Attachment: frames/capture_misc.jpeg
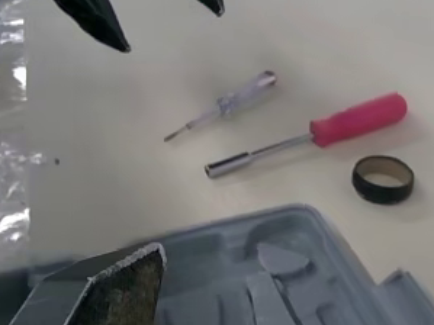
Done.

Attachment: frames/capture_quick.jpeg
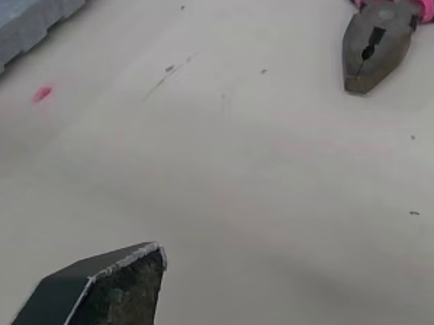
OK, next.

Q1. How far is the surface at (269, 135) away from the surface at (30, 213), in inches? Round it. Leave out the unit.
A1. 3

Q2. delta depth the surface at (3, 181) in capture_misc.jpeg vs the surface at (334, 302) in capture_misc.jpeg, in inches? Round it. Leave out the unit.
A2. 5

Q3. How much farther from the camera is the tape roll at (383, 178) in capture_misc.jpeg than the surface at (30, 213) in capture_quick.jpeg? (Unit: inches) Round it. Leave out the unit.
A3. 7

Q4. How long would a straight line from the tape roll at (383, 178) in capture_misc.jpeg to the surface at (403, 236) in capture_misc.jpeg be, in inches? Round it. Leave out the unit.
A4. 2

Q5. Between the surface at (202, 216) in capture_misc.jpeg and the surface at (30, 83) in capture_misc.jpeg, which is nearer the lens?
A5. surface at (202, 216) in capture_misc.jpeg

